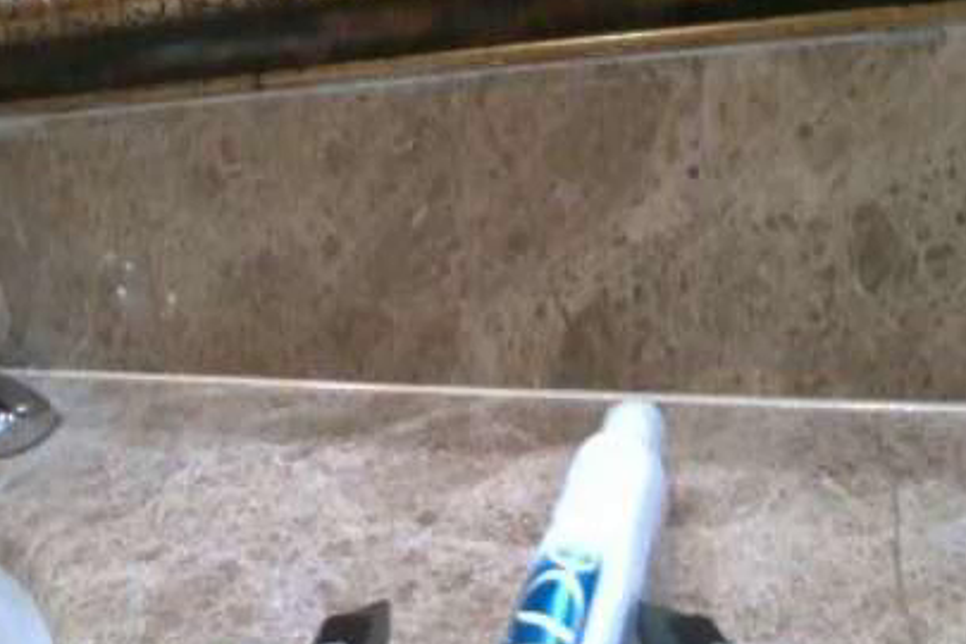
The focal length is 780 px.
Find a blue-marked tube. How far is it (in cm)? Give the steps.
Pixel: (585, 568)
Edges: (534, 553), (648, 576)
Size in pixels = sqrt((648 - 534)^2 + (576 - 553)^2) = 116 px
Physical size: about 3.6 cm
Distance = focal length * physical size / size in pixels = 780 * 3.6 / 116 = 24.2 cm
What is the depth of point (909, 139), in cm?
31.6
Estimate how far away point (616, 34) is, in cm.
34.0
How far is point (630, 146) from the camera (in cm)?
35.0
